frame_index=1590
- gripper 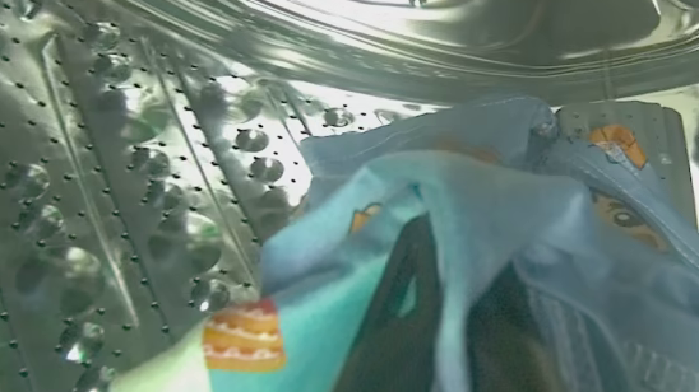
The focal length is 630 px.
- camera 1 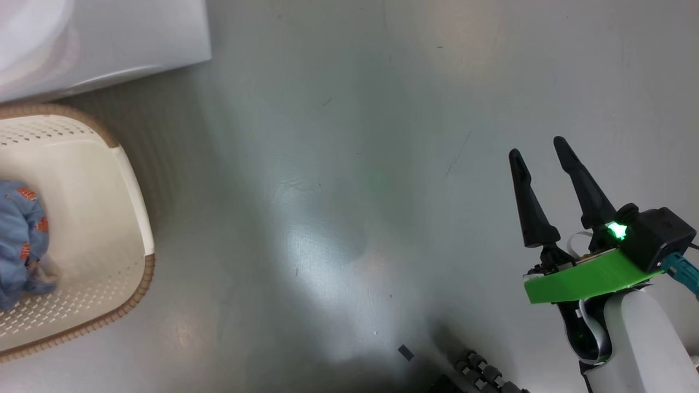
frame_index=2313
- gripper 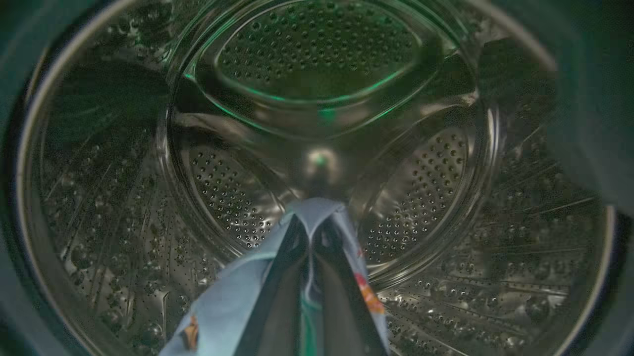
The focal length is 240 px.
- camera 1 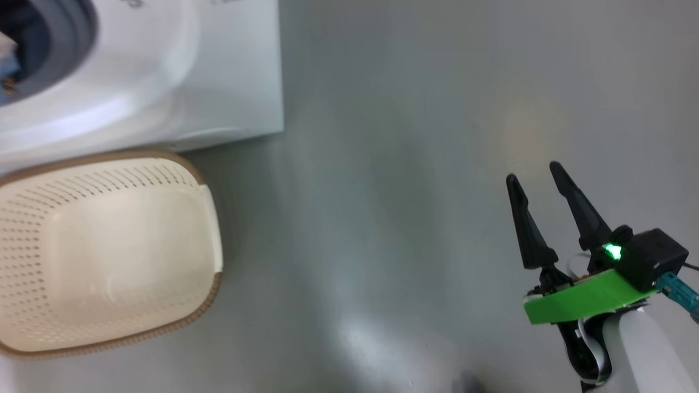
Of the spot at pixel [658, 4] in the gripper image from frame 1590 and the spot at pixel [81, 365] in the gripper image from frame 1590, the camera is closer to the spot at pixel [81, 365] in the gripper image from frame 1590.
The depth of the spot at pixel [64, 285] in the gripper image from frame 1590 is 0.250 m.
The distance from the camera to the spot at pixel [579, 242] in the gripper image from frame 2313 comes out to 0.247 m.
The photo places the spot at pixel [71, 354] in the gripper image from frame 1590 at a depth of 0.240 m.
